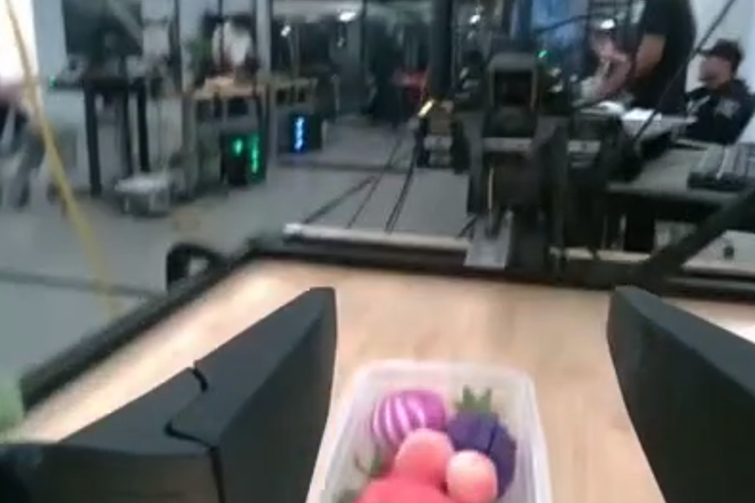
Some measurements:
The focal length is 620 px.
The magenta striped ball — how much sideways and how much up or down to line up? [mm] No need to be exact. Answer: 18 millimeters to the left; 194 millimeters down
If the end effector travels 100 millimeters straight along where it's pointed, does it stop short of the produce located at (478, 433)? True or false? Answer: true
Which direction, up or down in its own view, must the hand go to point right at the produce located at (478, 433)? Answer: down
